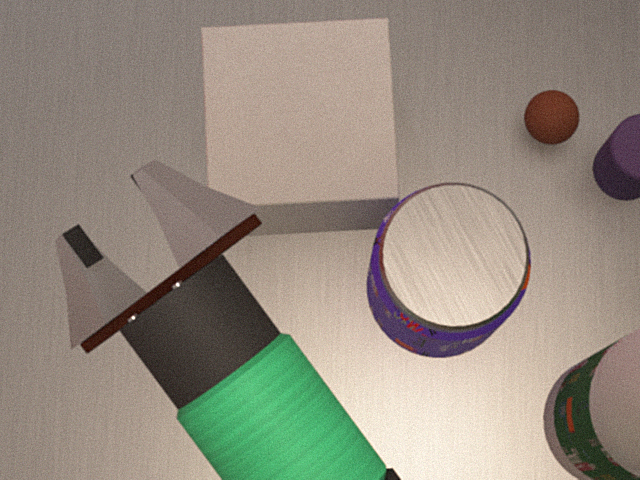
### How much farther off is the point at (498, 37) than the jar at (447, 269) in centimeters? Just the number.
14.3

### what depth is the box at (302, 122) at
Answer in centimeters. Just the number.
79.8

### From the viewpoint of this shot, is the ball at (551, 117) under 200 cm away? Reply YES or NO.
YES

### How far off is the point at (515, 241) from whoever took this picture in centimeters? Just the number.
75.8

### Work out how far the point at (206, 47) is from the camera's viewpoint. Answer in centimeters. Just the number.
80.5

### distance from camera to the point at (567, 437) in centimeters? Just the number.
78.5

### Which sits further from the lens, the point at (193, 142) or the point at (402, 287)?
point at (193, 142)

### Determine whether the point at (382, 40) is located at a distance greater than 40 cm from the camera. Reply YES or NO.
YES

